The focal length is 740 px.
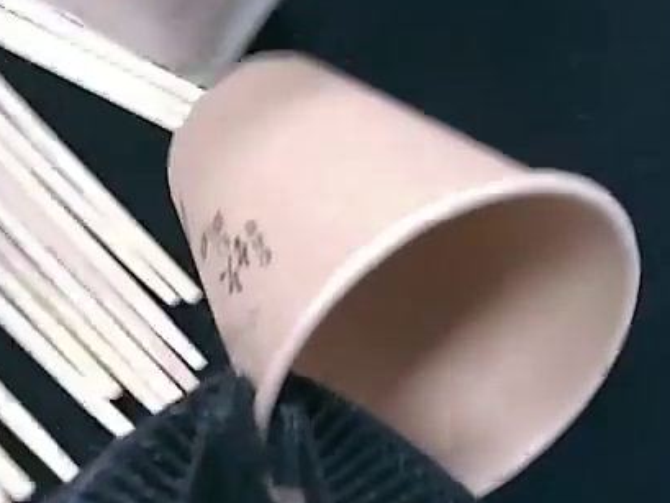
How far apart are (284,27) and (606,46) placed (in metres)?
0.116

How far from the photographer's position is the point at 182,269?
0.217 metres

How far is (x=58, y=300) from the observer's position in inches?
8.05

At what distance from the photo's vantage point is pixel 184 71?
0.756 feet

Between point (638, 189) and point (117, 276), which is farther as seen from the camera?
point (638, 189)

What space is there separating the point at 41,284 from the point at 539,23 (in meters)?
0.187

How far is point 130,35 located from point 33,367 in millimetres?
102

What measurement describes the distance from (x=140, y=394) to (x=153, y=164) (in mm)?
68

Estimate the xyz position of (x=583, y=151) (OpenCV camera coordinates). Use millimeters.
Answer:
(85, -34, 259)

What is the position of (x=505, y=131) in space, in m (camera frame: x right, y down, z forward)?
(0.057, -0.040, 0.253)

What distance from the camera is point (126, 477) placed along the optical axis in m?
0.100

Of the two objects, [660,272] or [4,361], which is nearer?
[4,361]

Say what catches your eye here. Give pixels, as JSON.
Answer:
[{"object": "paper cup", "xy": [402, 274]}]

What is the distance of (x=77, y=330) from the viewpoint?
0.204 meters

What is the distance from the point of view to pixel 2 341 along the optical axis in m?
0.199

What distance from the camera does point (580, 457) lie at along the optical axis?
0.235 meters

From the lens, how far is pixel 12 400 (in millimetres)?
196
